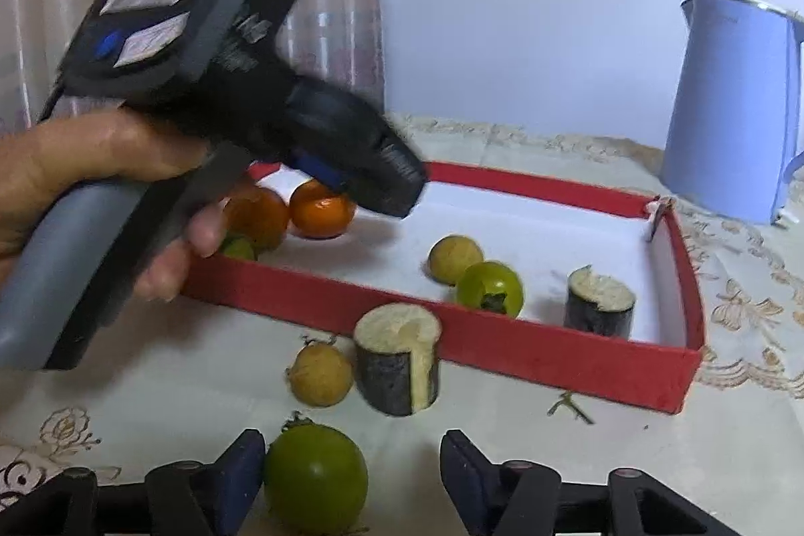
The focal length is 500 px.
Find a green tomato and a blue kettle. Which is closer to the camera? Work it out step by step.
Green tomato: pixel (489, 284), depth ≈ 23.1 cm
Blue kettle: pixel (731, 158), depth ≈ 36.9 cm
Depths: 23.1 < 36.9
Closer to the camera: green tomato
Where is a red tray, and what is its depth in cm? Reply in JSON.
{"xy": [631, 372], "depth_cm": 18.8}
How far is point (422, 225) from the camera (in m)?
0.349
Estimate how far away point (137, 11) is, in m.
0.131
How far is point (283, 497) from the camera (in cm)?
13.3
